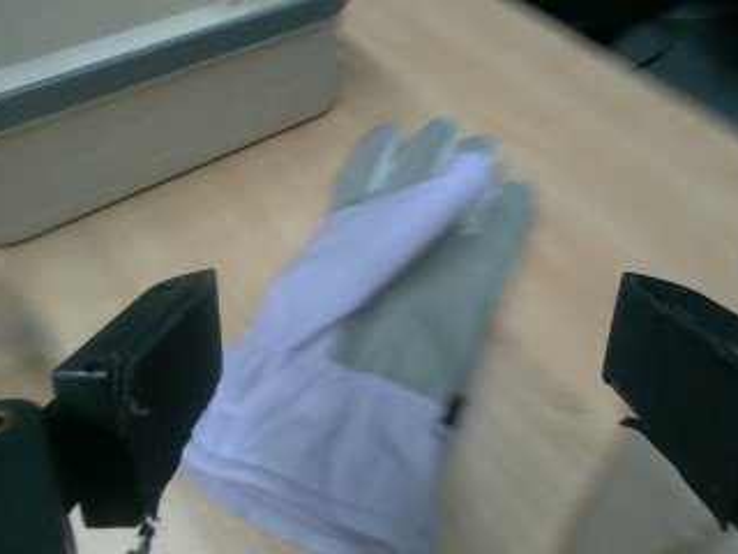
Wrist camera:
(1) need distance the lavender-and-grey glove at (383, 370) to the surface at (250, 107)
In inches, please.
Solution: I'd say 7.2 inches.
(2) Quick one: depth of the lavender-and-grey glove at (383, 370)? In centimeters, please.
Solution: Its depth is about 21.6 centimeters.
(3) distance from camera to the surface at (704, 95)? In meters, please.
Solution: I'd estimate 1.303 meters.
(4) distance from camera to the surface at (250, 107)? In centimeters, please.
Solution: About 30.0 centimeters.
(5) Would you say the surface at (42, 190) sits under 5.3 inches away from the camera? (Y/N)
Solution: N
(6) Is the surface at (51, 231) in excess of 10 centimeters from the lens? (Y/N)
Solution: Y
